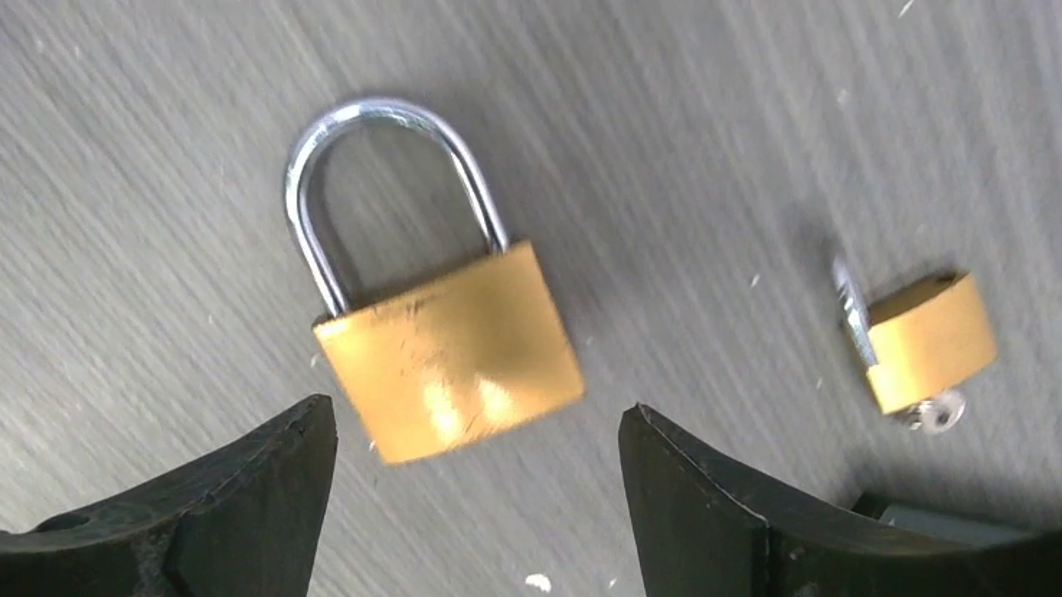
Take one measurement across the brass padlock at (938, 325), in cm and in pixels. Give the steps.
Actual size: about 3.8 cm
Opposite edges: (858, 352), (985, 310)
Size in the image = sqrt((985 - 858)^2 + (352 - 310)^2) = 134 px
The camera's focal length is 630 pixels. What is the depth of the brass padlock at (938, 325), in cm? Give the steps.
Distance from the camera = focal length * actual size / size in the image = 630 * 3.8 / 134 = 17.9 cm
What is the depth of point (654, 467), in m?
0.12
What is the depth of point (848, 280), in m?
0.19
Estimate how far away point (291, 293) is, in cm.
18.6
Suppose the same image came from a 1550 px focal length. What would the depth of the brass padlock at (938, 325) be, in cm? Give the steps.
Distance from the camera = focal length * actual size / size in the image = 1550 * 3.8 / 134 = 44.0 cm
